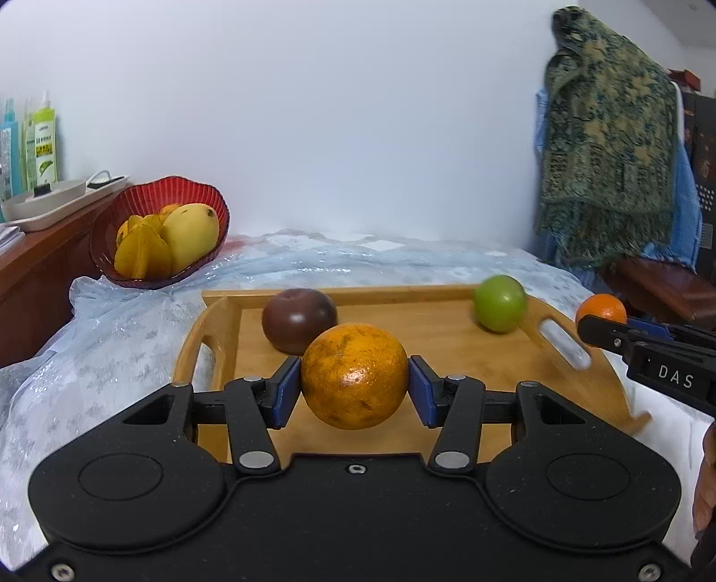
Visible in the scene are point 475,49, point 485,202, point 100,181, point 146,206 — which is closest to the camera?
point 146,206

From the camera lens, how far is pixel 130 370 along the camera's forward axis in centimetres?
24.4

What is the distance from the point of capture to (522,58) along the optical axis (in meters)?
0.58

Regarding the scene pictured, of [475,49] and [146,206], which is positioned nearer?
[146,206]

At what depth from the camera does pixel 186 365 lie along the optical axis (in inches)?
8.21

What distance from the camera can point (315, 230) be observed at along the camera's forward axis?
27.11 inches

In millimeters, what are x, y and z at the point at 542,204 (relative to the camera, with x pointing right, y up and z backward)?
(436, 179, -680)

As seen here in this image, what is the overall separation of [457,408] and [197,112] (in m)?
0.67

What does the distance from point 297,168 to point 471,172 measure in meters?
0.38

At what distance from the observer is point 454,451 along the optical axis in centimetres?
6.4

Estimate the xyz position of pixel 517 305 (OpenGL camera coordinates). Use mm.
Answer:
(162, -24, -306)

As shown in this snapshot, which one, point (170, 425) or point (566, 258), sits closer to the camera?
point (170, 425)

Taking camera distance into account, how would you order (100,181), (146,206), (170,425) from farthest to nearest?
(100,181) → (146,206) → (170,425)

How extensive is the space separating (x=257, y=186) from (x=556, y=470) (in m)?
0.66

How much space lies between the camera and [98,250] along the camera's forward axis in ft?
1.19

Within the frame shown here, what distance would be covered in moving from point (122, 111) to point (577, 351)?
855 mm

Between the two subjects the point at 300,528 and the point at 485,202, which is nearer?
the point at 300,528

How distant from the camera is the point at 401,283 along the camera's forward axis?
1.449 ft

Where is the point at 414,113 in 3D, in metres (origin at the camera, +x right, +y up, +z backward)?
(0.118, 0.342, -0.613)

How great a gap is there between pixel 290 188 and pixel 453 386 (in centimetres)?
60.4

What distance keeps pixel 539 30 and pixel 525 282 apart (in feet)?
2.08

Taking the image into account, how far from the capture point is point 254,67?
519mm

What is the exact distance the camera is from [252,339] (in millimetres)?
292
